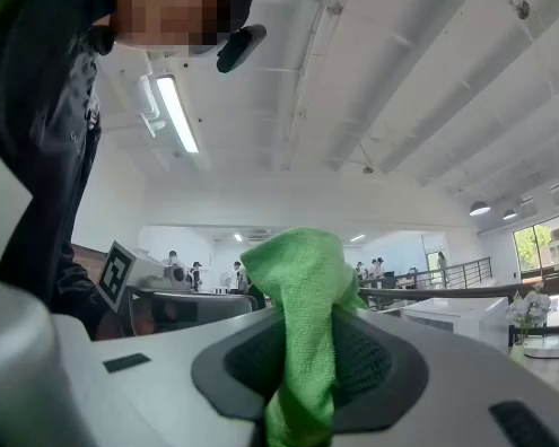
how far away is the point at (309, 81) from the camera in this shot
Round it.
168 centimetres

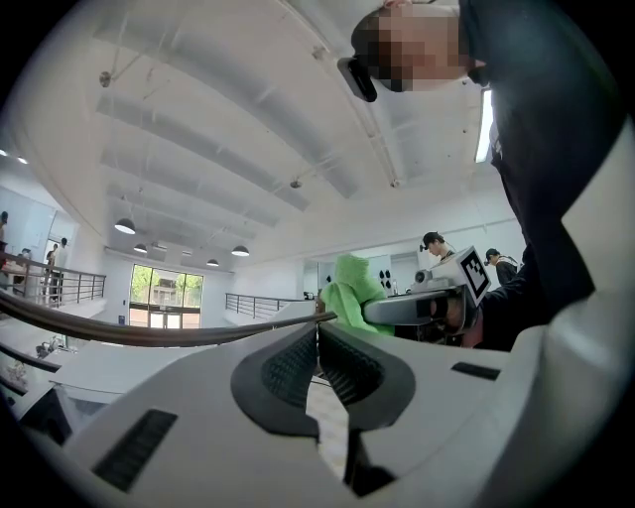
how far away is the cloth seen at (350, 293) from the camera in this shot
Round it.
15 centimetres

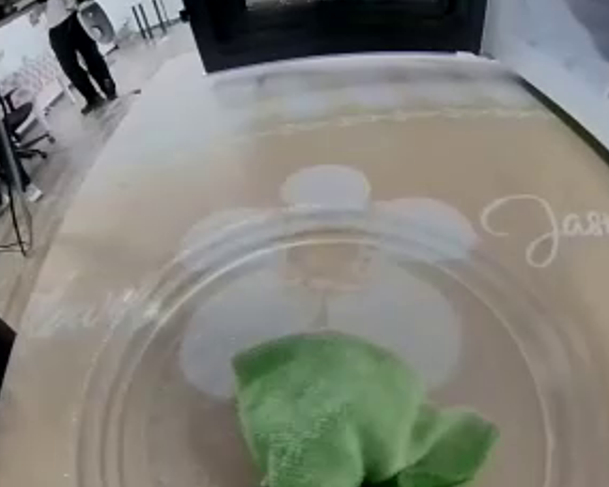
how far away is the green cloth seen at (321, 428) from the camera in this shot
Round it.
9 centimetres

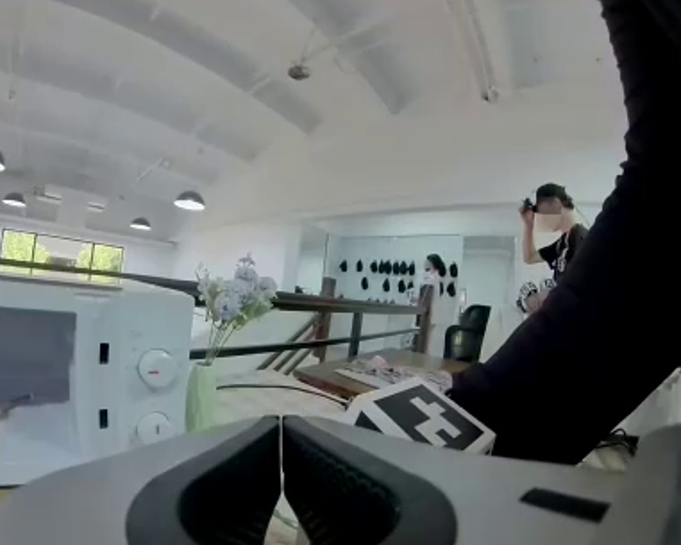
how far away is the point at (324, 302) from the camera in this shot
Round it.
126 centimetres

